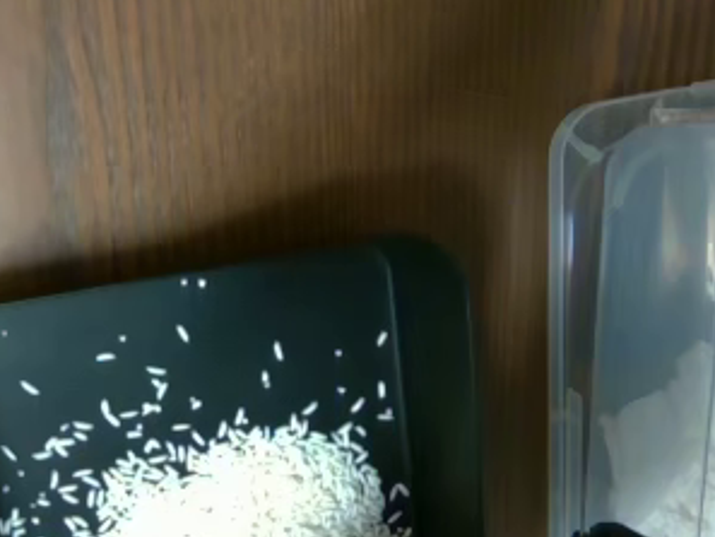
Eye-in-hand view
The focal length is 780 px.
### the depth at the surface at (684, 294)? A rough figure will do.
around 28 cm

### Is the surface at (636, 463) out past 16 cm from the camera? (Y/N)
Y

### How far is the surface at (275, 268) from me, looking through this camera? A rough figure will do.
around 27 cm

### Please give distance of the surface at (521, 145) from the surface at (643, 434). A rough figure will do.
around 11 cm

